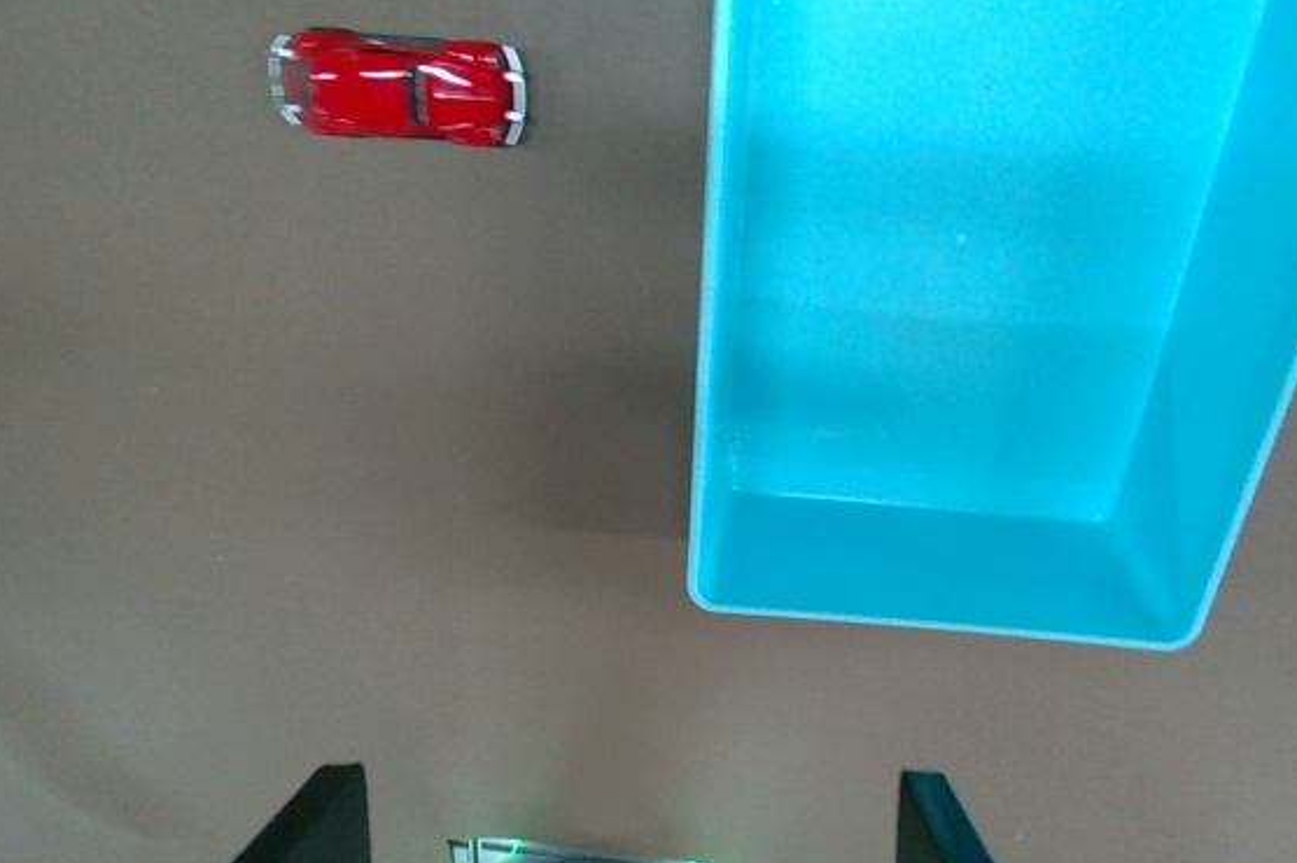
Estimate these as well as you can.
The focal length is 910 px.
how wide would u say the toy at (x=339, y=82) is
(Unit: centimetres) 4.7cm
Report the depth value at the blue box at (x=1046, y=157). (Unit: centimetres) 41.8cm
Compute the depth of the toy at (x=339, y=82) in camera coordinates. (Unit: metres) 0.389m
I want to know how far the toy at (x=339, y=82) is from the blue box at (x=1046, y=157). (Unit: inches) 12.6in
